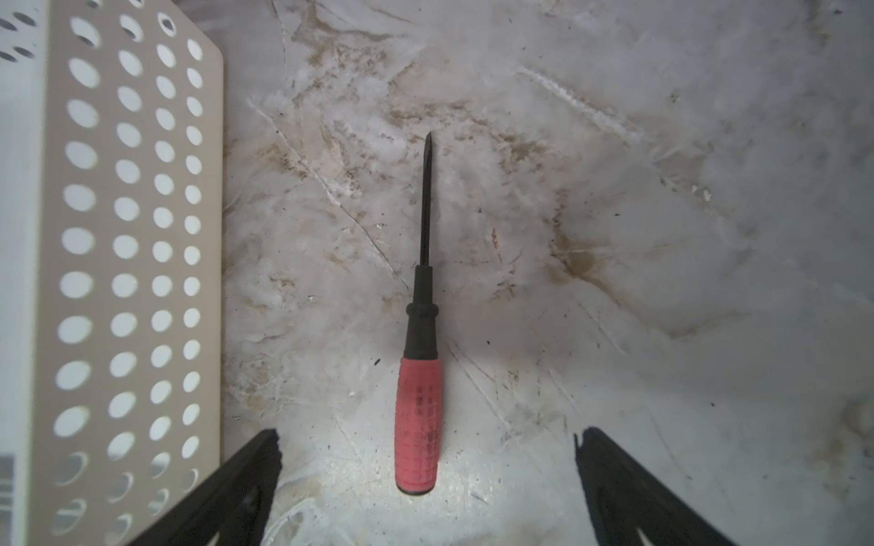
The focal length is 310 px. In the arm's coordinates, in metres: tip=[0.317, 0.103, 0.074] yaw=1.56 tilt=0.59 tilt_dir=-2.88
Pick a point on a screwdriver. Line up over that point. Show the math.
Screwdriver: pixel (417, 410)
Where the gripper would land: (446, 396)
Error right in the image ≈ -0.012 m
Error up in the image ≈ -0.004 m
Image right, in the arm's axes = (cos(yaw), sin(yaw)) = (cos(1.56), sin(1.56)) = (0.011, 1.000)
Image up, in the arm's axes = (-sin(yaw), cos(yaw)) = (-1.000, 0.011)
Move = error right * image right + error up * image up = -0.012 * (0.011, 1.000) + (-0.004) * (-1.000, 0.011) = (0.004, -0.012) m
New position = tip + move = (0.317, 0.103) + (0.004, -0.012) = (0.321, 0.091) m
Length of the move = sqrt(0.004^2 + (-0.012)^2) = 0.013 m
Lined up before the move (within 0.02 m)? 0.013 < 0.02, so yes
